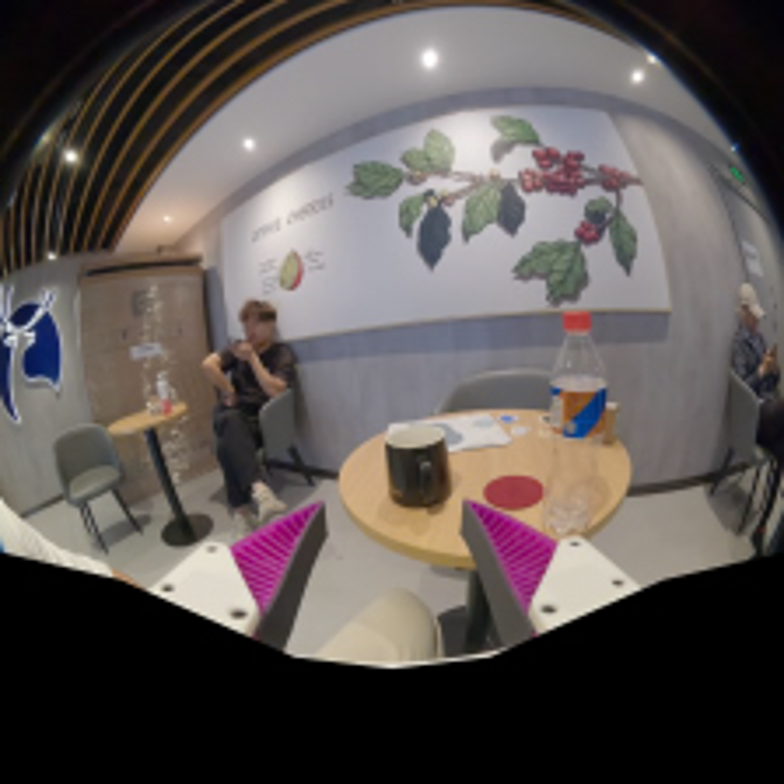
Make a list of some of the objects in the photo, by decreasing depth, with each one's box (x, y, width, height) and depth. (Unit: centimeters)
- gray chair: [256, 388, 56, 95]; 175.1 cm
- small round wooden table: [108, 402, 106, 144]; 136.4 cm
- botanical wall picture: [346, 116, 298, 188]; 131.6 cm
- gray chair: [438, 368, 112, 45]; 120.5 cm
- white printed paper: [388, 413, 123, 39]; 69.1 cm
- red round coaster: [483, 476, 59, 35]; 42.0 cm
- black mug: [385, 427, 67, 81]; 41.0 cm
- small round wooden table: [340, 410, 290, 244]; 35.3 cm
- plastic bottle with red cap: [546, 312, 60, 224]; 25.8 cm

